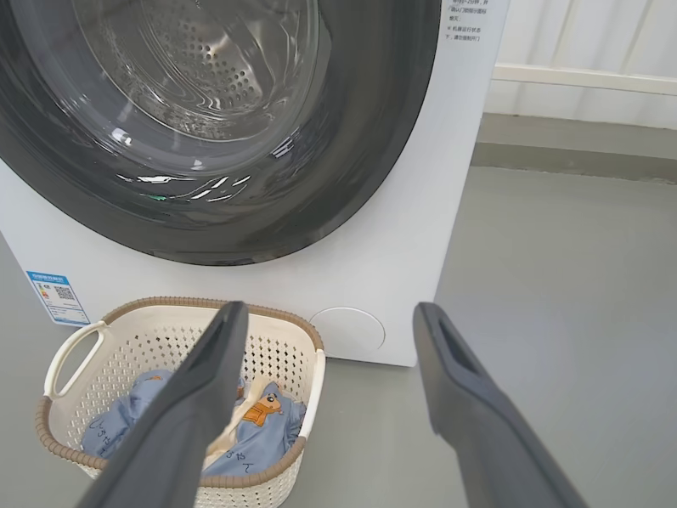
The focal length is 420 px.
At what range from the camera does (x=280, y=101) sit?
0.410 metres

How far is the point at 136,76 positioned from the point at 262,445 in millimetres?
411

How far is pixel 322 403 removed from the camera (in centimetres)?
57.3

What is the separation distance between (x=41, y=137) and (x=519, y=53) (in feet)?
3.870

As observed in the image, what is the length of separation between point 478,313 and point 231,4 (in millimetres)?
586

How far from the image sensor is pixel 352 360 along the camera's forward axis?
63.2cm

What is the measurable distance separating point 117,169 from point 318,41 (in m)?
0.245

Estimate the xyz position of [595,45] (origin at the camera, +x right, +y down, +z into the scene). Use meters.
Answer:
(0.675, -0.549, 1.116)

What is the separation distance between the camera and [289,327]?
52.6 cm

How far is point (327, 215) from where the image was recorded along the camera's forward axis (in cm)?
40.4

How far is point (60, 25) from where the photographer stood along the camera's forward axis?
0.391 meters

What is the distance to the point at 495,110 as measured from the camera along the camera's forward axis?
133.7 cm

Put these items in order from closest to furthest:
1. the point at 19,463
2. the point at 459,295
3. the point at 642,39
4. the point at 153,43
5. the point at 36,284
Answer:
the point at 153,43 → the point at 19,463 → the point at 36,284 → the point at 459,295 → the point at 642,39

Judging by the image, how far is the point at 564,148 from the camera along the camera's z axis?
1154 mm

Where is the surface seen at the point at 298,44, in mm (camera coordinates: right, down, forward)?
(-36, -189, 374)

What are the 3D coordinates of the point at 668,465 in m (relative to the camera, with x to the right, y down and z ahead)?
(0.404, 0.258, 0.528)

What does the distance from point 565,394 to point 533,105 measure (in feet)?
3.337

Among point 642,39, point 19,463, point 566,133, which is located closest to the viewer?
point 19,463

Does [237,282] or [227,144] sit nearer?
[227,144]

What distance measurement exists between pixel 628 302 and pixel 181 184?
0.767 meters

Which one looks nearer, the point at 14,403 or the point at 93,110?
the point at 93,110

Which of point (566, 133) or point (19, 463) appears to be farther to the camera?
point (566, 133)

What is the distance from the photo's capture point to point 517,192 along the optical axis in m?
1.084
